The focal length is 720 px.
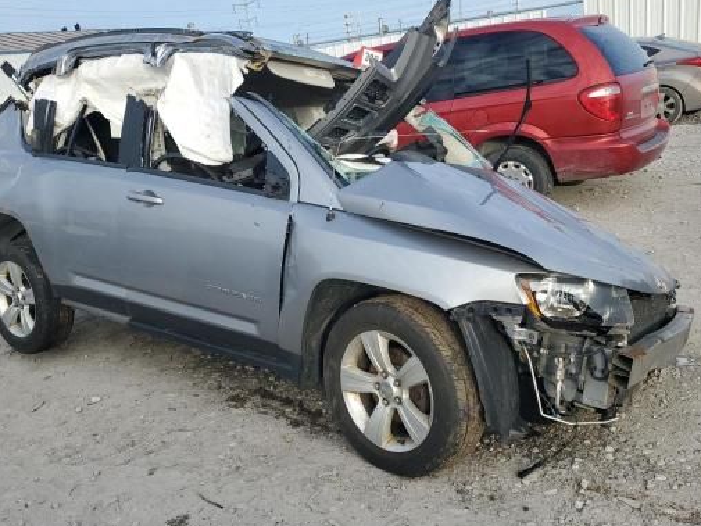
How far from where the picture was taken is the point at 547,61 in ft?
23.2

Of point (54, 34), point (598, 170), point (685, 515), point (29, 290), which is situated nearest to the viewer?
point (685, 515)

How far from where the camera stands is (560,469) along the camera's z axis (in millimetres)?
3146

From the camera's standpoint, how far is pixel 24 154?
4.58m

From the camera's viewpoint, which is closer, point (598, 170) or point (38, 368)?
point (38, 368)

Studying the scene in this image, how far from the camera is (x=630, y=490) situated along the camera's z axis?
2.96 meters

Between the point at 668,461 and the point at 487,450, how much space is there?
0.75m

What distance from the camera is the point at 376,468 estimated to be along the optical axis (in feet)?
10.6

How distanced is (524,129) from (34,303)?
4698 millimetres

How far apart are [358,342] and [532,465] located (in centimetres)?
94

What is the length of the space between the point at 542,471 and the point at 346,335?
103cm

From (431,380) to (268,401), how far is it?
1330mm

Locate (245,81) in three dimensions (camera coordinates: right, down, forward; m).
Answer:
(-0.55, -0.95, 3.78)

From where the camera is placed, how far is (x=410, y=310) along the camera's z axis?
297 cm

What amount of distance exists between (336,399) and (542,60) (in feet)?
16.3

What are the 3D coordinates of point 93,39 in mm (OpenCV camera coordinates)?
(-1594, -1387, 4459)

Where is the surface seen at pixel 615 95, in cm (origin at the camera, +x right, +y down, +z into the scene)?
(238, -151, 666)

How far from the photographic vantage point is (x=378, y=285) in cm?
301

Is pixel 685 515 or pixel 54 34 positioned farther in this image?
pixel 54 34

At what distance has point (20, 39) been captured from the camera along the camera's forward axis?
1315 inches

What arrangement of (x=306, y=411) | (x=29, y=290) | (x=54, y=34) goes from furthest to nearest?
1. (x=54, y=34)
2. (x=29, y=290)
3. (x=306, y=411)

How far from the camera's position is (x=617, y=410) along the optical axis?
10.2 feet
